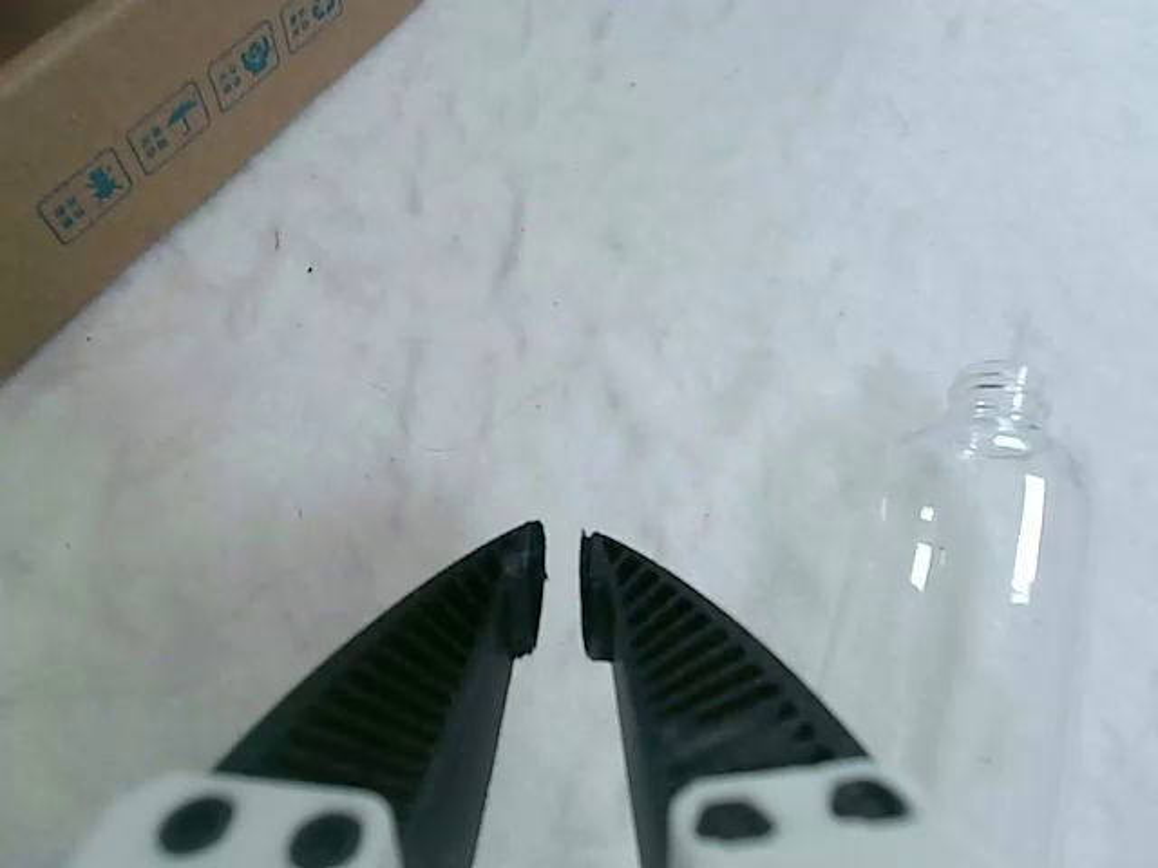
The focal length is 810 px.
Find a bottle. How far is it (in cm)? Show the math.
Position in the image: (950, 660)
Edges: (844, 592), (1080, 626)
Apparent size = √((1080 − 844)² + (626 − 592)²) = 238 px
Physical size ≈ 6.1 cm
Distance = focal length × physical size / apparent size = 810 × 6.1 / 238 = 20.8 cm
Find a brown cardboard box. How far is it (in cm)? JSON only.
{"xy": [134, 100], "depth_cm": 18.1}
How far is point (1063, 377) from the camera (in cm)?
22.9
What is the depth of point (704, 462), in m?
0.201
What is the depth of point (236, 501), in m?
0.182
